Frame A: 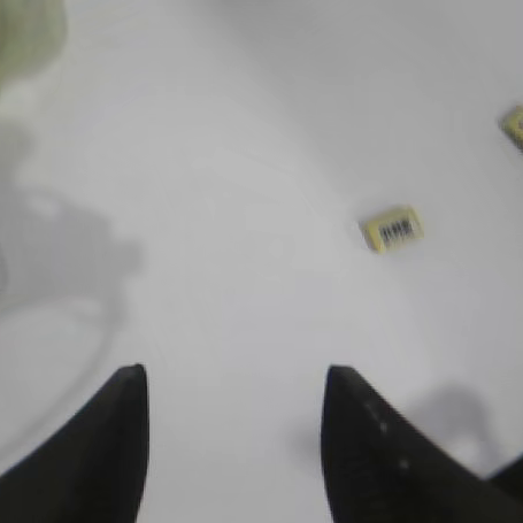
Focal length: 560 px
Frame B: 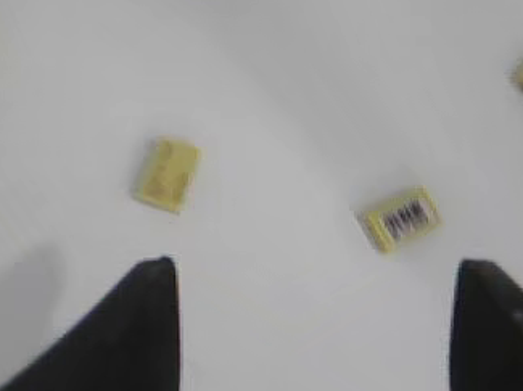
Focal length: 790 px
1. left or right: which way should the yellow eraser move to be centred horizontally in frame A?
left
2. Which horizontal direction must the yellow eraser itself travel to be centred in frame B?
right
